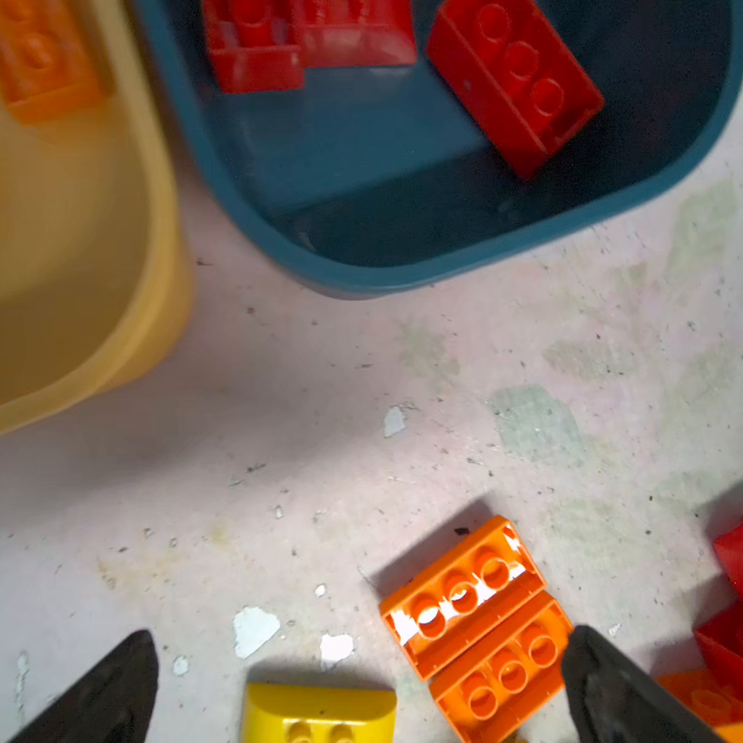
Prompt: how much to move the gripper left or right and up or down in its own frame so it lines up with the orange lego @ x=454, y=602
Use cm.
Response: 4 cm right; 6 cm down.

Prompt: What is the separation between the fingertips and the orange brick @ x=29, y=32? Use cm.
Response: 21 cm.

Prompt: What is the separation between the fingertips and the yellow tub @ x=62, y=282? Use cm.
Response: 16 cm.

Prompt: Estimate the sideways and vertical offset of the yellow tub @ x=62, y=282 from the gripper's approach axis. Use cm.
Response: 11 cm left; 5 cm up.

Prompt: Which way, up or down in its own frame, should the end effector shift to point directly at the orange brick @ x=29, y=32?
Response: Up.

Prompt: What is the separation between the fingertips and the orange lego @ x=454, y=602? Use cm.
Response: 10 cm.

